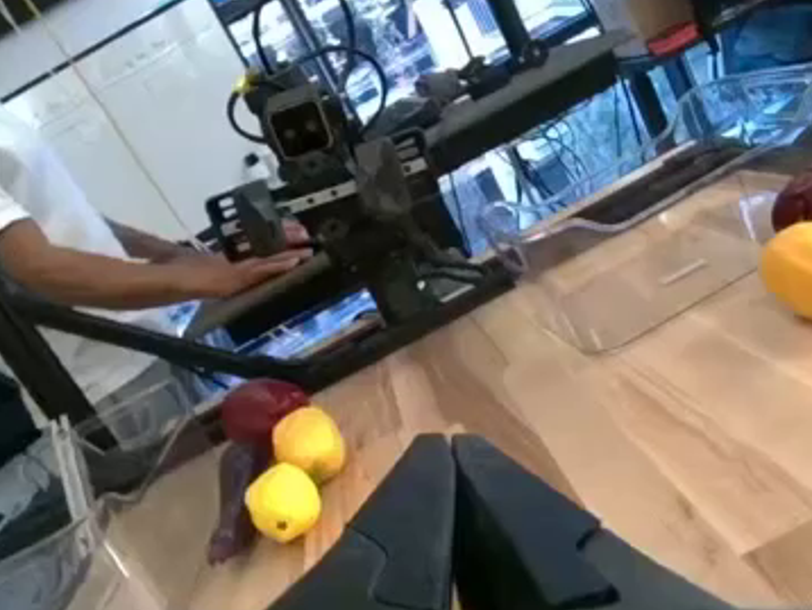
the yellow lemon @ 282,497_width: 50 millimetres
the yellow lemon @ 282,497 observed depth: 513 millimetres
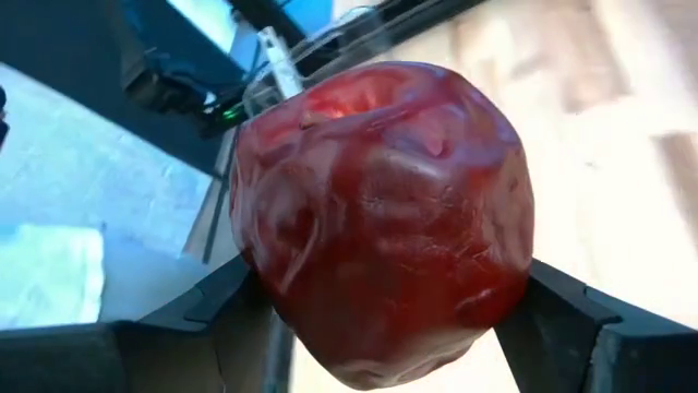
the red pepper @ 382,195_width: 64 millimetres
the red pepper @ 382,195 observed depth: 65 millimetres
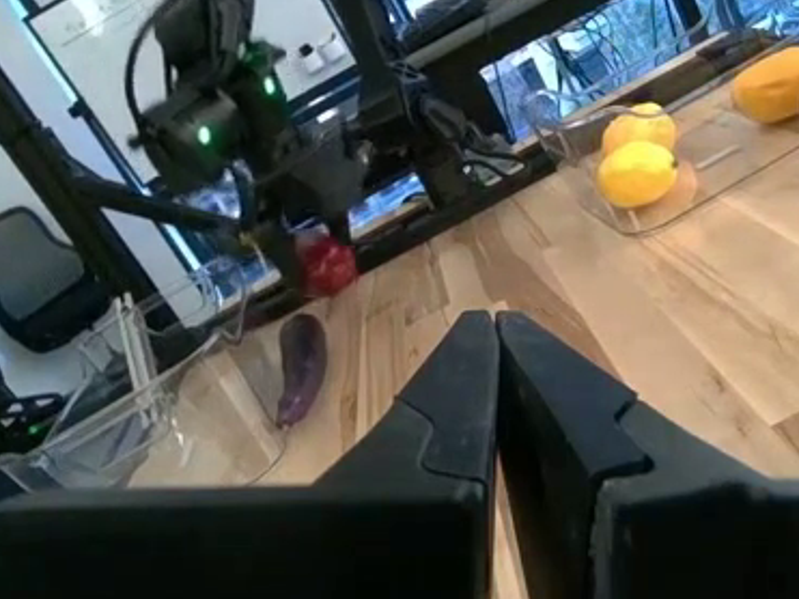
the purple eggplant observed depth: 641 millimetres
